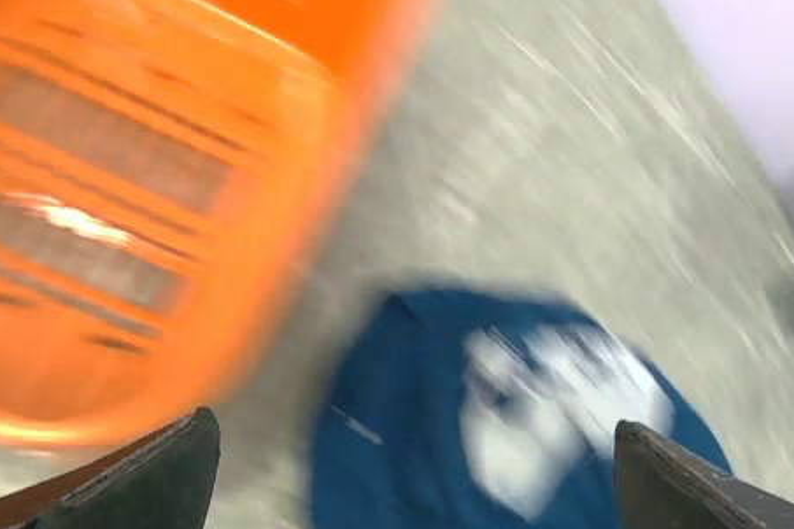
Along the approach direction, how far must the gripper still advance to reach the orange basket located at [134, 111]? (in millimetres) Roughly is fine. -> roughly 347 mm
Along the approach direction, how far must the gripper still advance to reach the cloth located at [465, 514]? (in millimetres) Roughly is fine. -> roughly 111 mm
Work out how far left or right the orange basket located at [134, 111] is from the claw. (in millimetres) Roughly is fine. -> left by 213 mm
Should the TCP slide left or right to align with the cloth located at [465, 514]? -> right
